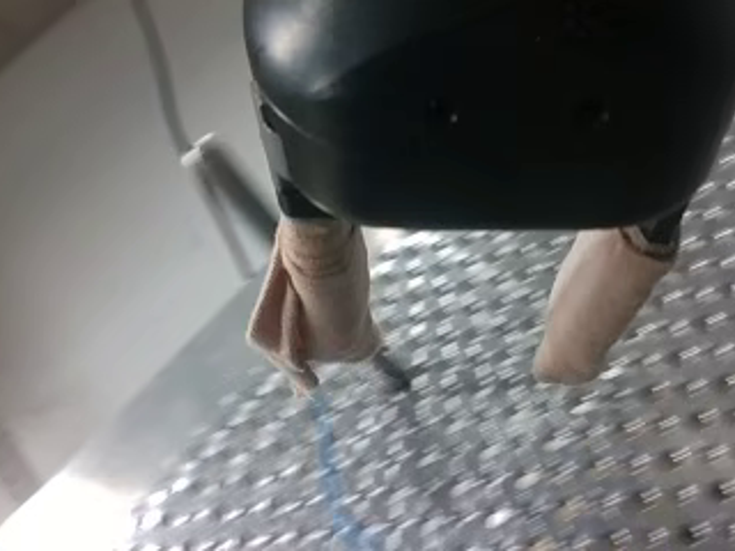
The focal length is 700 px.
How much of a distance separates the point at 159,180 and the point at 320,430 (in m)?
1.481

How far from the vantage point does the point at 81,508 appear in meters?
0.356

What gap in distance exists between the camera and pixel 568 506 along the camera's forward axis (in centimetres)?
26.8

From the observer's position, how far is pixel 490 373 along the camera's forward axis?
31.3 cm

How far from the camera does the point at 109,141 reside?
1.875 m

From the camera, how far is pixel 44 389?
1.463 m

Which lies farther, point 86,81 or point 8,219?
point 86,81

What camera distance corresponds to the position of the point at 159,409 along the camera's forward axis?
373 millimetres

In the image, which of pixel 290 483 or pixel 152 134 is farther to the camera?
pixel 152 134

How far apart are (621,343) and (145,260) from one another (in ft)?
4.591

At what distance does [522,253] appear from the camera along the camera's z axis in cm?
34.4

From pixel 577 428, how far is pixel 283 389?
14.6 cm

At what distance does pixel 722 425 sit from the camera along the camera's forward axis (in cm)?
26.2

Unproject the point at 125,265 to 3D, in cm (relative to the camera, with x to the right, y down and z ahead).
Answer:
(-52.8, -2.2, 158.3)

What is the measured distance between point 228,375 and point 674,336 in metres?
0.219

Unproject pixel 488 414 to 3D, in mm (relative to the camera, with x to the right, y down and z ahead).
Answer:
(53, 61, 302)

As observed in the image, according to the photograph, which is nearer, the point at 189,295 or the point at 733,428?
the point at 733,428
